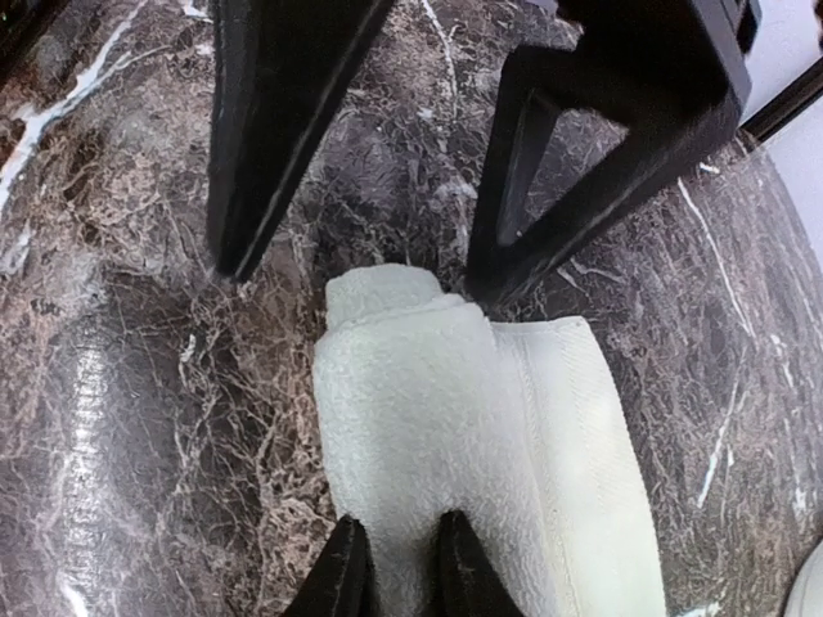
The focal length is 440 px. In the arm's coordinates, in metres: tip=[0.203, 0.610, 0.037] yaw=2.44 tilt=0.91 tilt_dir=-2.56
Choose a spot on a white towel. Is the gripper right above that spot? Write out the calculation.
White towel: pixel (453, 410)
Going straight down, the gripper lands at: (401, 533)
Error right in the image ≈ 0.006 m
Error up in the image ≈ 0.026 m
Image right, in the arm's axes = (cos(yaw), sin(yaw)) = (cos(2.44), sin(2.44)) = (-0.764, 0.645)
Image up, in the arm's axes = (-sin(yaw), cos(yaw)) = (-0.645, -0.764)
Move = error right · image right + error up · image up = 0.006 · (-0.764, 0.645) + 0.026 · (-0.645, -0.764) = (-0.021, -0.016) m
Target = tip + move = (0.203, 0.610) + (-0.021, -0.016) = (0.182, 0.594) m
Length of the move = √((-0.021)² + (-0.016)²) = 0.026 m
Lined up (within 0.02 m)? 0.026 ≥ 0.02, so no
